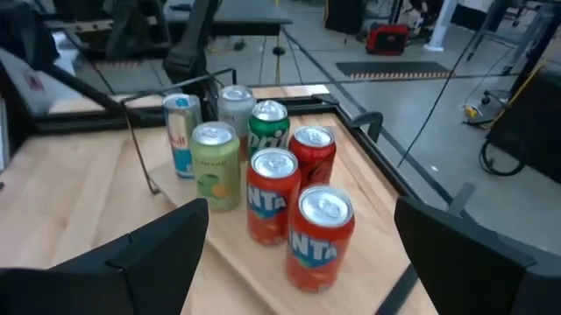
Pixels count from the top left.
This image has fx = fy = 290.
Give me the range from the camera to the point at [259, 112]. A rough figure will do.
Its depth is about 16 in.
Give me the range from the camera to the point at [171, 255]. A rough figure will do.
Its depth is about 3 in.
Give me the range from the camera to the point at [538, 267]. A rough figure will do.
Its depth is about 2 in.
Give me the range from the camera to the point at [173, 178]. A rough figure will do.
Its depth is about 19 in.
Give me the range from the camera to the point at [182, 266]. A rough figure will do.
Its depth is about 3 in.
